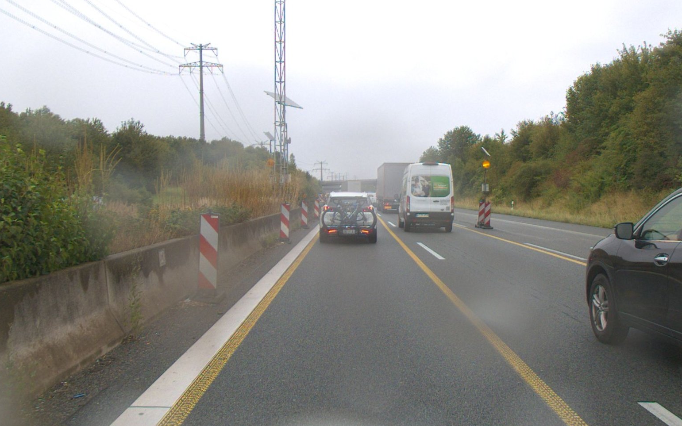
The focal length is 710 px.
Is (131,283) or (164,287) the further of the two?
(164,287)

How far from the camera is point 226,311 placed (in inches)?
388

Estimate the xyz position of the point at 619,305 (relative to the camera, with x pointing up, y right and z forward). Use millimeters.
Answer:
(-889, 2817, 7156)

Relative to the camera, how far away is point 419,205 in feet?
94.3

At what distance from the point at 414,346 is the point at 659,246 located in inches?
99.6

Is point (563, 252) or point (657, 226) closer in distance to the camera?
point (657, 226)

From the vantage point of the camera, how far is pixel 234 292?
11108mm

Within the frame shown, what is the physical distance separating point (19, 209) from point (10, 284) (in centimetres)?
70

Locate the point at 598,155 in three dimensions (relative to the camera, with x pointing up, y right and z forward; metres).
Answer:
(4.27, 20.24, 55.42)

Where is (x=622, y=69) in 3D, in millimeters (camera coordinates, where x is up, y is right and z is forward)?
(11404, 23494, 58464)

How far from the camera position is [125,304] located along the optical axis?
7.72m

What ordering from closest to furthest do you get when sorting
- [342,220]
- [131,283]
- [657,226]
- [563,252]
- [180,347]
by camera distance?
1. [657,226]
2. [180,347]
3. [131,283]
4. [563,252]
5. [342,220]

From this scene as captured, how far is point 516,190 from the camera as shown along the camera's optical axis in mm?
68772

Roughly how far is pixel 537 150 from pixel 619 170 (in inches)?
1150

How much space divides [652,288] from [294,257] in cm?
1167

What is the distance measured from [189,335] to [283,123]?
34.6m

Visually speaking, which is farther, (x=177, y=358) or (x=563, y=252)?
(x=563, y=252)

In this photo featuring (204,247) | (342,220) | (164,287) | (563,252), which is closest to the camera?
(164,287)

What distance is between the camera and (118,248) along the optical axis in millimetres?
8711

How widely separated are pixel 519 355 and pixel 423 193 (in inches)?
865

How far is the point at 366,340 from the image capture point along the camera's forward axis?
7.58m

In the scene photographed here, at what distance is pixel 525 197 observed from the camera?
6830cm

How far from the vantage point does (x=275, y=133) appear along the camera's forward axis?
37.9m
